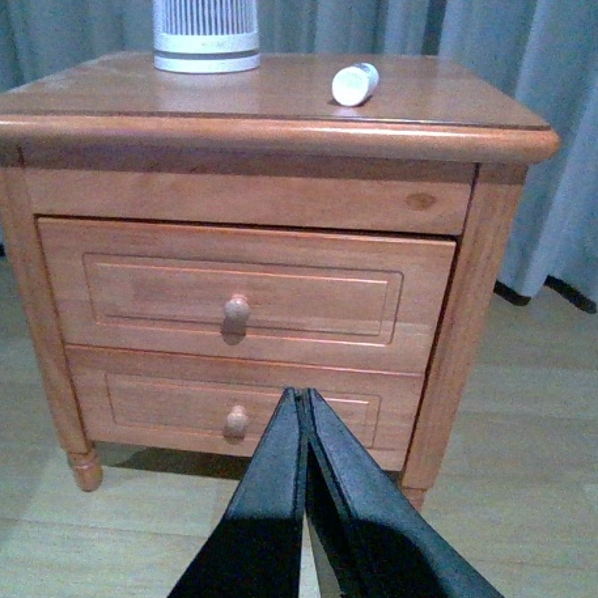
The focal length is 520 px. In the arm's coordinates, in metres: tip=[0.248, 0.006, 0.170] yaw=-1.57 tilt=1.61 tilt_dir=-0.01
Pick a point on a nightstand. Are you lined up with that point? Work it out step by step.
Nightstand: at (254, 134)
Spot straight below the gripper: below the picture
Error right in the picture ≈ -0.008 m
Error up in the picture ≈ 0.333 m
Picture right, in the arm's axes = (cos(yaw), sin(yaw)) = (cos(-1.57), sin(-1.57)) = (0.001, -1.000)
Picture up, in the arm's axes = (-sin(yaw), cos(yaw)) = (1.000, 0.001)
Move = error right × picture right + error up × picture up = -0.008 × (0.001, -1.000) + 0.333 × (1.000, 0.001) = (0.333, 0.008) m
Target = tip + move = (0.248, 0.006) + (0.333, 0.008) = (0.581, 0.014) m
Length of the move = √(0.333² + 0.008²) = 0.333 m
Lined up (within 0.02 m)? 0.333 ≥ 0.02, so no
